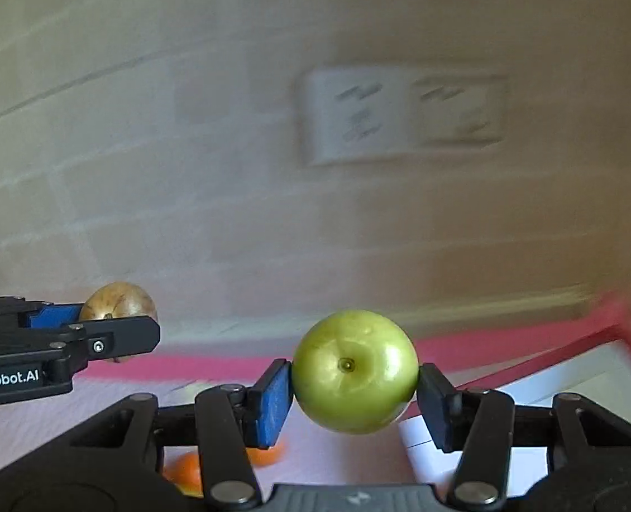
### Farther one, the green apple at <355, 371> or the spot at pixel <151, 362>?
Between the green apple at <355, 371> and the spot at pixel <151, 362>, the more distant from the lens is the spot at pixel <151, 362>.

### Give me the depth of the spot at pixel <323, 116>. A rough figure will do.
The distance from the camera to the spot at pixel <323, 116> is 35 cm.

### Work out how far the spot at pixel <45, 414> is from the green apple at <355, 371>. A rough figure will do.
The direct distance between the spot at pixel <45, 414> and the green apple at <355, 371> works out to 48 cm.

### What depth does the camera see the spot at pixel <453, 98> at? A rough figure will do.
The camera depth at the spot at pixel <453, 98> is 33 cm.

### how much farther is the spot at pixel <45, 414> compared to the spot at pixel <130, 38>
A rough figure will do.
In this image, the spot at pixel <45, 414> is behind the spot at pixel <130, 38> by roughly 10 cm.

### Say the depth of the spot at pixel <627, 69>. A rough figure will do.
The spot at pixel <627, 69> has a depth from the camera of 29 cm.

